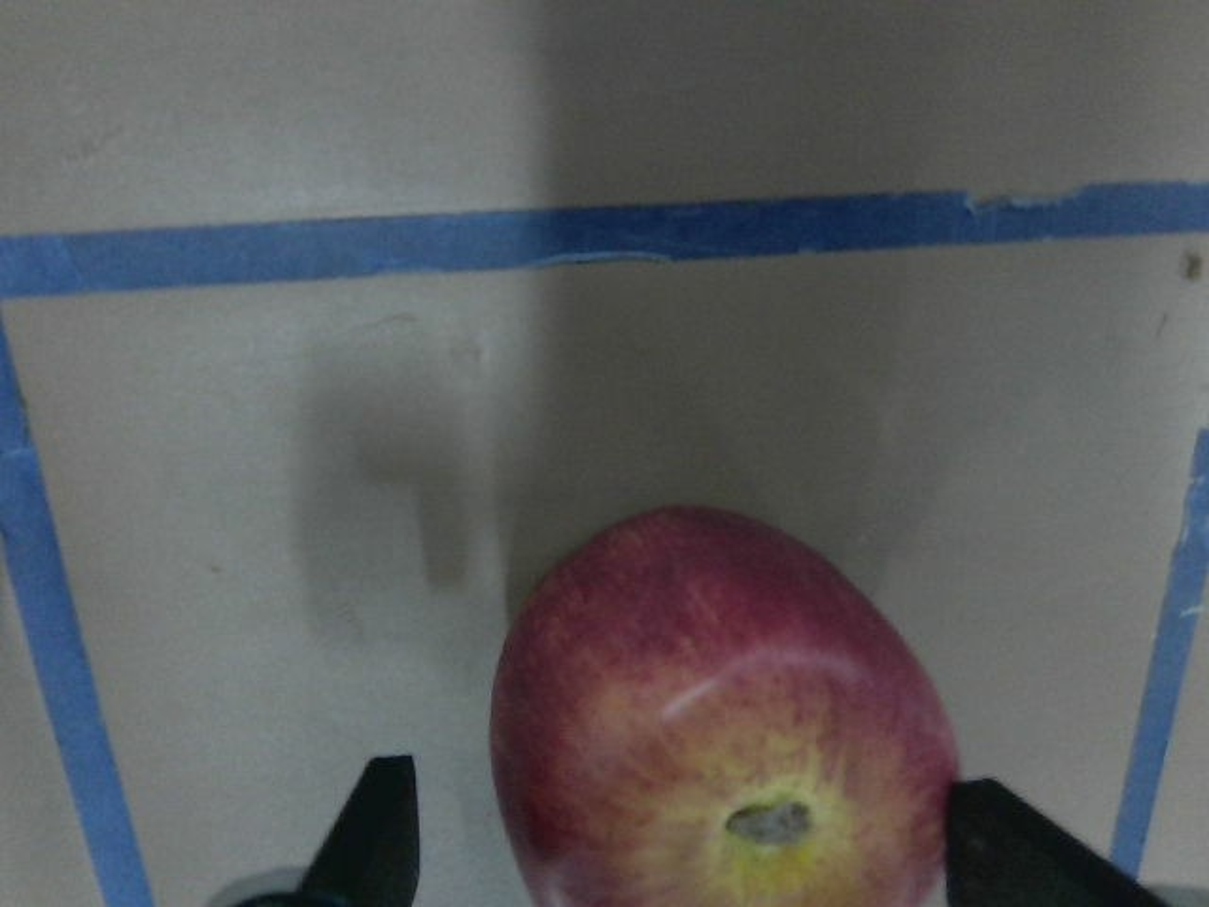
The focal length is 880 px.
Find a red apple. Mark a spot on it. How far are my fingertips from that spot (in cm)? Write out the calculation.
Where the fingertips would meet: pixel (677, 771), depth ~ 16.0 cm
Red apple: pixel (720, 735), depth ~ 13.0 cm
Forward = object depth - fingertip depth = 13.0 - 16.0 = -3.0 cm
Right of the fingertips ~ 0.4 cm
Down from the fingertips ~ -1.6 cm
Distance = sqrt(forward**2 + right**2 + down**2) = sqrt((-3.0)**2 + 0.4**2 + (-1.6)**2) = 3.4 cm
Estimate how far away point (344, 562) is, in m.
0.171
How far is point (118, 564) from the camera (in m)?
0.165
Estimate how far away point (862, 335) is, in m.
0.169
